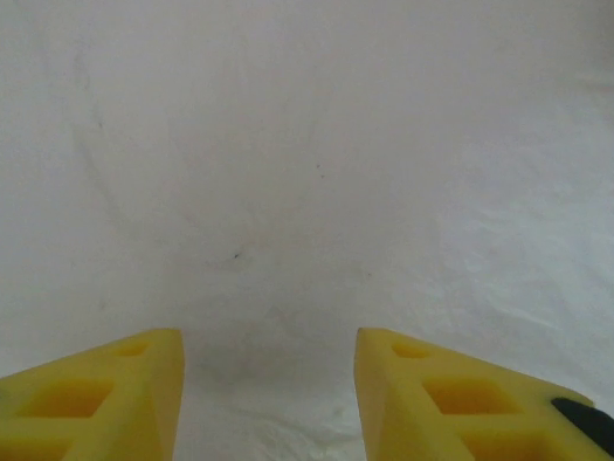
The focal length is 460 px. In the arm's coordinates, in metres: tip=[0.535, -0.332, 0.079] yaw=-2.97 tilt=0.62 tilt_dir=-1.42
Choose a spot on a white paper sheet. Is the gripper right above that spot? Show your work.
White paper sheet: pixel (268, 138)
Spot straight below the gripper: (267, 339)
Offset right in the picture: about 0.000 m
Offset up in the picture: about 0.049 m
Picture right, in the arm's axes = (cos(yaw), sin(yaw)) = (cos(-2.97), sin(-2.97)) = (-0.985, -0.171)
Picture up, in the arm's axes = (-sin(yaw), cos(yaw)) = (0.171, -0.985)
Move = offset right * picture right + offset up * picture up = 0.000 * (-0.985, -0.171) + 0.049 * (0.171, -0.985) = (0.008, -0.048) m
Target = tip + move = (0.535, -0.332) + (0.008, -0.048) = (0.543, -0.380) m
Length of the move = sqrt(0.008^2 + (-0.048)^2) = 0.049 m
Lined up (within 0.02 m)? 0.049 >= 0.02, so no
